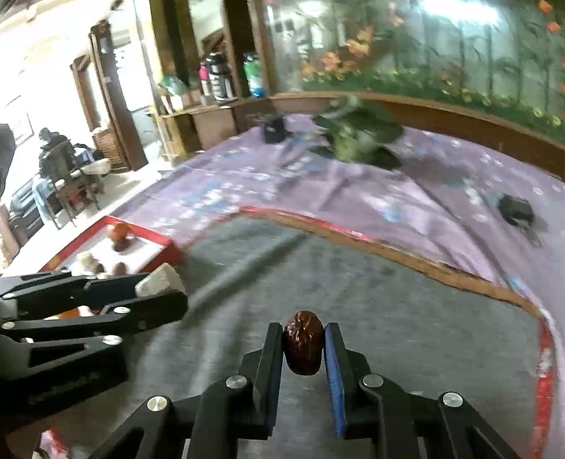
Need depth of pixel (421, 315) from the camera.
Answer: 18.4 cm.
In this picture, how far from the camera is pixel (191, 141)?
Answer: 218.4 cm.
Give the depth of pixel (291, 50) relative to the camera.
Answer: 128.8 cm.
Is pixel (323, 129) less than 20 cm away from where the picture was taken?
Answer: No.
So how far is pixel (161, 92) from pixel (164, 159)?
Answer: 66.8 cm.
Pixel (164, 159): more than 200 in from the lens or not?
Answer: No.
